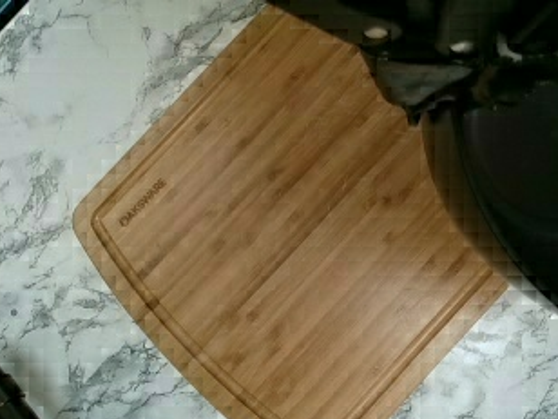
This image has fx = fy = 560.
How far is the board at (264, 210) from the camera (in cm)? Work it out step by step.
Actual size ~ 29.6 cm
Endpoints: (165, 115), (431, 369)
Apparent size = sqrt((431 - 165)**2 + (369 - 115)**2) = 368 px
Distance from the camera = focal length * actual size / apparent size = 560 * 29.6 / 368 = 45.0 cm
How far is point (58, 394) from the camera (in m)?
0.463
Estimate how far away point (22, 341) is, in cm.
47.4
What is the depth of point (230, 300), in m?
0.439
